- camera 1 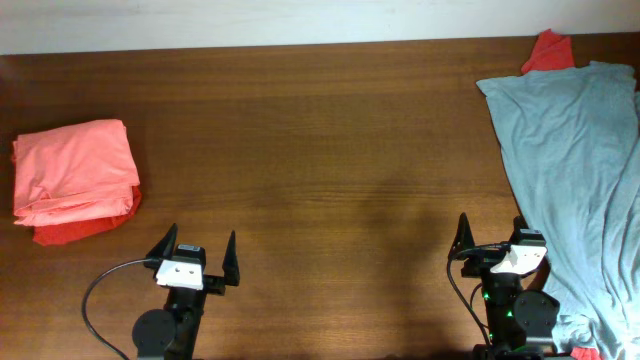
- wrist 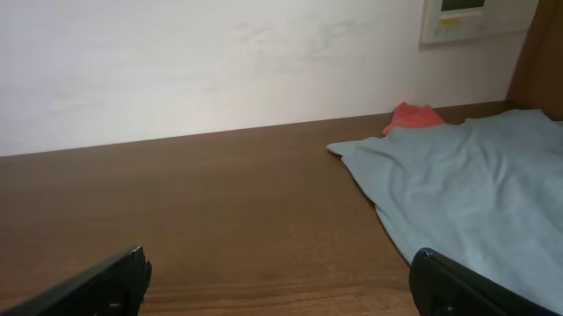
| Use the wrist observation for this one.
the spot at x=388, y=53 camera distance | 57.4cm |
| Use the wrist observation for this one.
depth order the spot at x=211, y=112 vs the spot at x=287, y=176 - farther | the spot at x=211, y=112 |
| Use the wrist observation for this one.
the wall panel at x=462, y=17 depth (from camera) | 53.4cm |
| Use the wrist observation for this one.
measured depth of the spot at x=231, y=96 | 59.5cm |
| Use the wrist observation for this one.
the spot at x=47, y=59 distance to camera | 53.4cm |
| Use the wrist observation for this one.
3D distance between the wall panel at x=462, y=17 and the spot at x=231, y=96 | 46.9cm |
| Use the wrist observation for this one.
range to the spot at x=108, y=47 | 53.2cm |
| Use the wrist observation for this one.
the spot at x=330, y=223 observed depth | 34.7cm |
